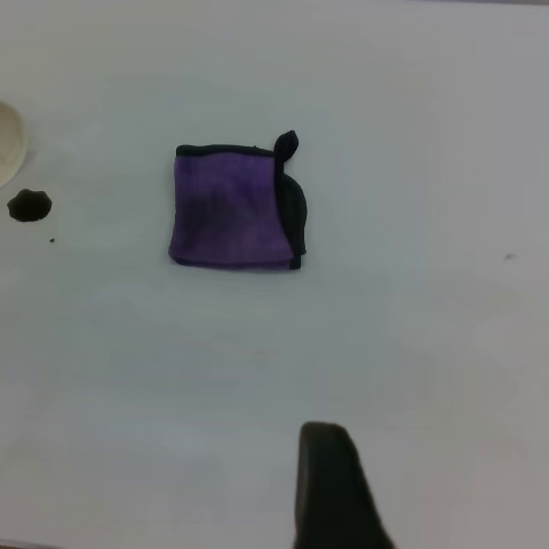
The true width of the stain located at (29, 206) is 3.6 centimeters.
